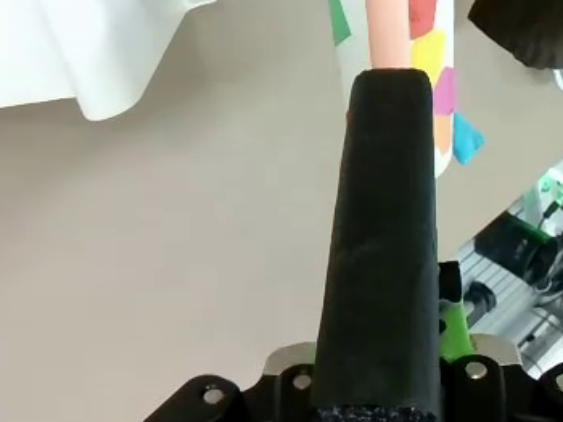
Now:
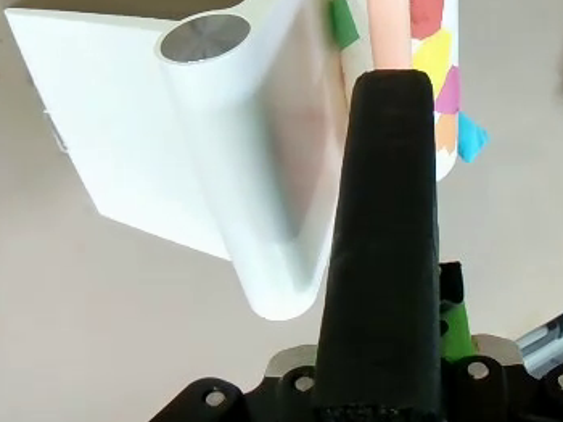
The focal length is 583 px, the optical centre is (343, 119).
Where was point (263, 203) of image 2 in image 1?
out of view
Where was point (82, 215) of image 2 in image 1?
out of view
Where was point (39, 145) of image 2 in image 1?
out of view
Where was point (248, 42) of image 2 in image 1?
out of view
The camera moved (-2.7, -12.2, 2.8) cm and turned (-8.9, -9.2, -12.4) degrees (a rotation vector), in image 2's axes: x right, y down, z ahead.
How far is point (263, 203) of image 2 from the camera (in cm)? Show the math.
Same point in image 1: out of view, so can't triangulate
Depth ≈ 16.1 cm
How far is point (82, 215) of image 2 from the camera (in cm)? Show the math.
Same point in image 1: out of view, so can't triangulate
Depth ≈ 24.4 cm
